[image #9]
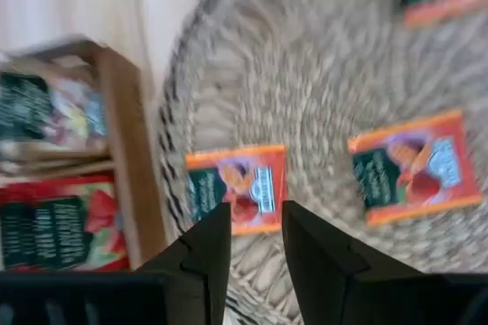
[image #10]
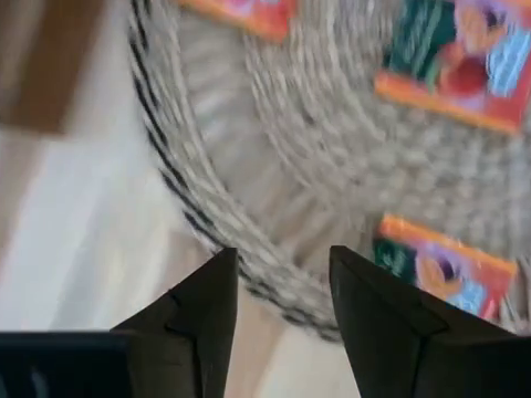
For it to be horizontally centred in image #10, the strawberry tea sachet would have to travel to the left.
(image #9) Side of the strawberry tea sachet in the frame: right.
